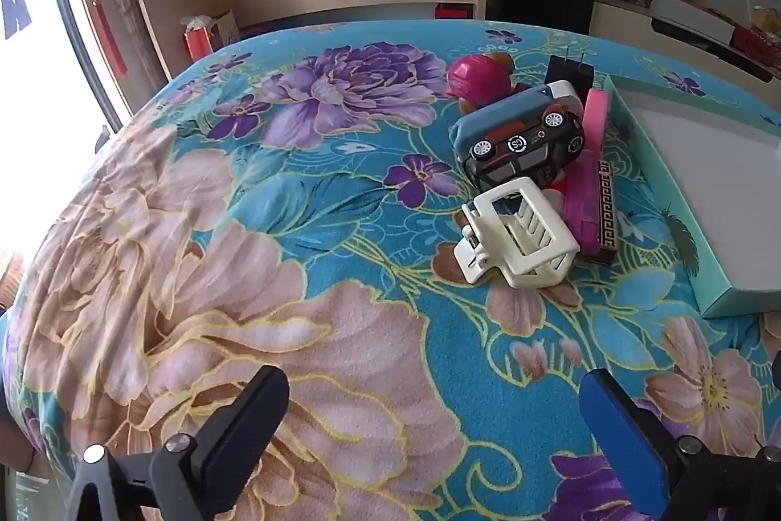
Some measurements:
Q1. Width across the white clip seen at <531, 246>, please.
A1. ~5.4 cm

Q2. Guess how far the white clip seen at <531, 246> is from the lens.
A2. ~16.4 cm

